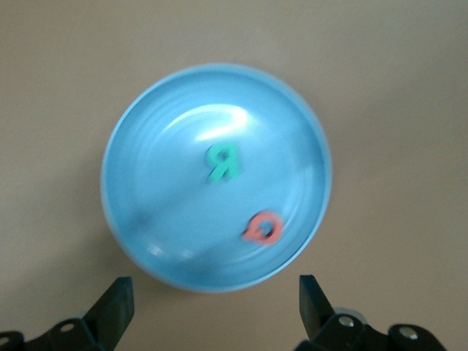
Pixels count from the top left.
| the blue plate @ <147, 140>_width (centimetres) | 20 |
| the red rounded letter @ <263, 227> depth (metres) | 0.27 |
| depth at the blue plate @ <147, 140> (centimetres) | 24 |
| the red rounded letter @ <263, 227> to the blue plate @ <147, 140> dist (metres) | 0.13 |
